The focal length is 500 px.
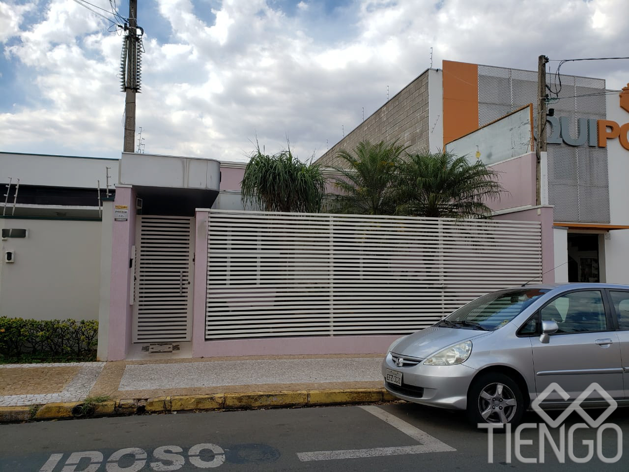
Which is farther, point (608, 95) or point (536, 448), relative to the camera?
point (608, 95)

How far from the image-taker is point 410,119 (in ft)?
70.9

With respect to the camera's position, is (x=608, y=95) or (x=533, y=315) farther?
(x=608, y=95)

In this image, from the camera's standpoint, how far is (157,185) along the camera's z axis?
28.5 ft

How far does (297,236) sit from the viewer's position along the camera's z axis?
9422 mm

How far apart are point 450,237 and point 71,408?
7.32m

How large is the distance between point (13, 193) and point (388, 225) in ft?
52.0

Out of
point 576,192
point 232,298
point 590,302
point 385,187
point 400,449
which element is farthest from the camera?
point 576,192

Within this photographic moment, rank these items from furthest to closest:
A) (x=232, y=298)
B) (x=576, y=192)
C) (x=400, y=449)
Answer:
(x=576, y=192) > (x=232, y=298) > (x=400, y=449)

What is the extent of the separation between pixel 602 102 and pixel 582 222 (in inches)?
202

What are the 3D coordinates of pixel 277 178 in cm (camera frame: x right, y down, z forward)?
(-75, -117, 1012)

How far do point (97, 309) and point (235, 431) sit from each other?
567cm

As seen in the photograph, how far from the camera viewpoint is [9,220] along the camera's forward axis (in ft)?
31.3

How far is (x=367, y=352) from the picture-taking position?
9484 mm

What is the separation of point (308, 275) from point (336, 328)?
3.70 ft

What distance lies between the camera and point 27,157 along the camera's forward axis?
19.4 metres

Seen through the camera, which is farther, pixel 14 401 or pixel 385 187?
pixel 385 187

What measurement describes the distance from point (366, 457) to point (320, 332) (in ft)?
15.8

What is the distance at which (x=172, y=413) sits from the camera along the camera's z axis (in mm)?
6223

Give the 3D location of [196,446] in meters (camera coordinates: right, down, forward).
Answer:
(-1.16, 2.06, 4.89)

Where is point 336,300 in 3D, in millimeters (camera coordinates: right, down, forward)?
(414, 1224, 9438)

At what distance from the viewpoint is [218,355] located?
8820 mm

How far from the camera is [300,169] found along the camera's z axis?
10.3 m
